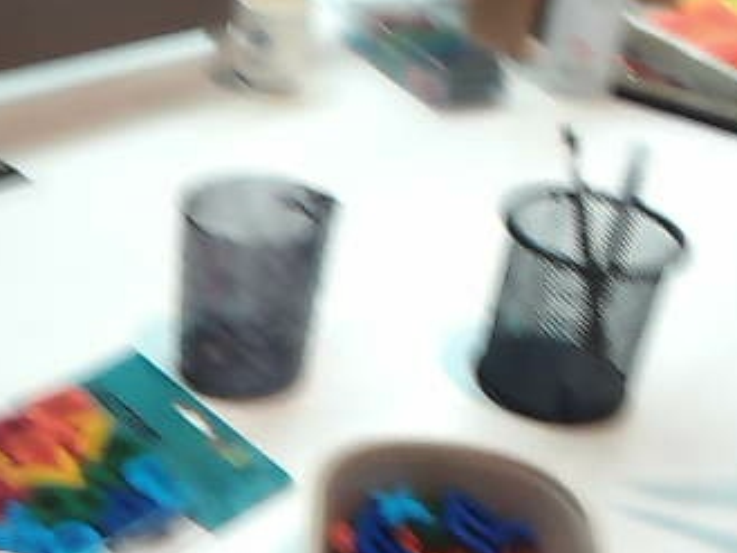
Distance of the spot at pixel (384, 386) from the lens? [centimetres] Roughly 54.9 cm from the viewpoint.
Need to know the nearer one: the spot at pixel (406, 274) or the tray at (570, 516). The tray at (570, 516) is in front.
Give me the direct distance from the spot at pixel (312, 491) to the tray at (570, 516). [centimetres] approx 10.3 cm
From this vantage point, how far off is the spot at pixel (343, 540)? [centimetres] Estimated at 41.4 cm.
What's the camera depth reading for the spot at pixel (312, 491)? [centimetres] 40.4 cm or so.
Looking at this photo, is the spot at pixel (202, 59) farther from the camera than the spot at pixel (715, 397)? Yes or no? yes
